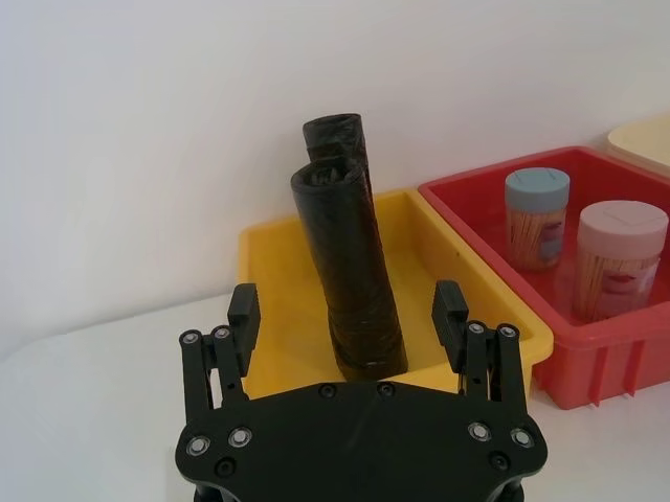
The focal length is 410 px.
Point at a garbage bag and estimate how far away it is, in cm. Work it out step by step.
Location: (351, 272)
Edge pixels: (320, 276), (383, 259)
Apparent size = √((383 − 320)² + (276 − 259)²) = 65 px
Actual size ≈ 4.1 cm
Distance from the camera = focal length × actual size ÷ apparent size = 410 × 4.1 ÷ 65 = 25.9 cm
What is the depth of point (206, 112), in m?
0.353
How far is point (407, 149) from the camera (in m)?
0.401
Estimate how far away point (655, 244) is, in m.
0.270
